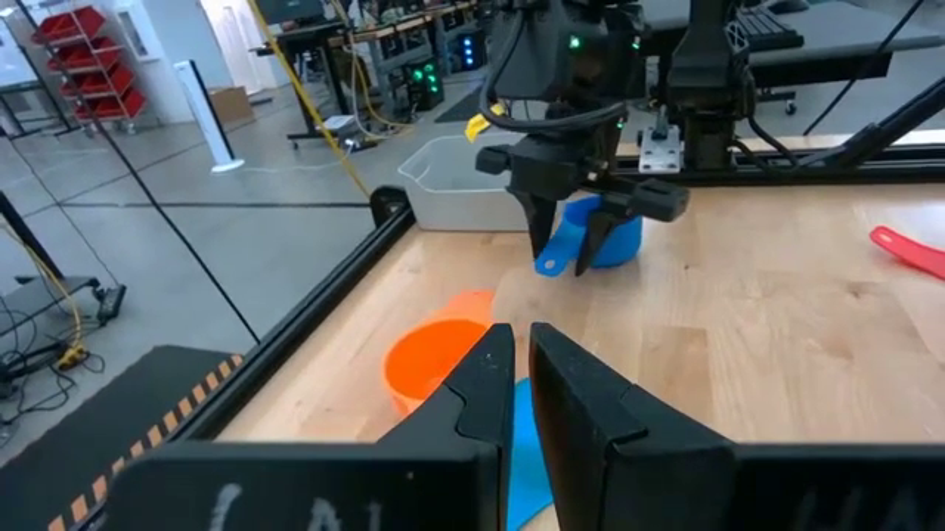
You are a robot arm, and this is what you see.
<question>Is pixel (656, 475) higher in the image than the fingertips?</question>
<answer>No.</answer>
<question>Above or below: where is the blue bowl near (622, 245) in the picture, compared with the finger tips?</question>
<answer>Above.</answer>
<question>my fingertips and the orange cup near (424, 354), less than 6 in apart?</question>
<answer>No.</answer>
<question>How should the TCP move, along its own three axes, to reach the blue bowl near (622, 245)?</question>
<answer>Right 5.1 in, down 3.1 in, forward 13.5 in.</answer>
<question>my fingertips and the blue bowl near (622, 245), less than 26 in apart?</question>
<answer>Yes.</answer>
